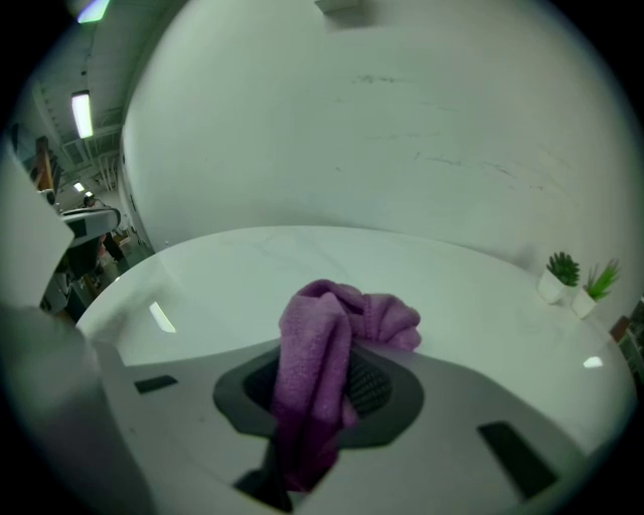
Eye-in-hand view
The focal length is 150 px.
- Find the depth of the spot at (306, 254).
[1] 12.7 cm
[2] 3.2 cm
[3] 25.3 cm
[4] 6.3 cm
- [3]
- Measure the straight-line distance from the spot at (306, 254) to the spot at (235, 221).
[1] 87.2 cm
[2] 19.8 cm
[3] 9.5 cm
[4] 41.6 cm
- [4]
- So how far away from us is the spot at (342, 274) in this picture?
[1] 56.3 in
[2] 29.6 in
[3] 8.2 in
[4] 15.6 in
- [3]
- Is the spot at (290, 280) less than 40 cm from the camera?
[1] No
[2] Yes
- [2]
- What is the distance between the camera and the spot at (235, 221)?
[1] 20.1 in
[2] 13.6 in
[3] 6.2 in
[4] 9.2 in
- [1]
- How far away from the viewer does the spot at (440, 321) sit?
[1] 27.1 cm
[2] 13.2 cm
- [2]
